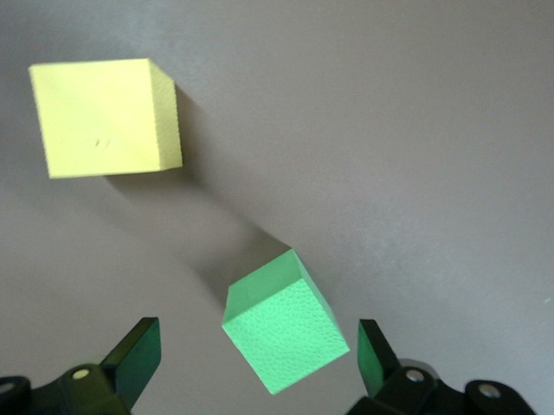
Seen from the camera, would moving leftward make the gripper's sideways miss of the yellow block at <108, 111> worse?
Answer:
no
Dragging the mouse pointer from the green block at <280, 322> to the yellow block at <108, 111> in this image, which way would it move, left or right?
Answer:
left
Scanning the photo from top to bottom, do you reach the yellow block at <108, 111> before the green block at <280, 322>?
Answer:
yes
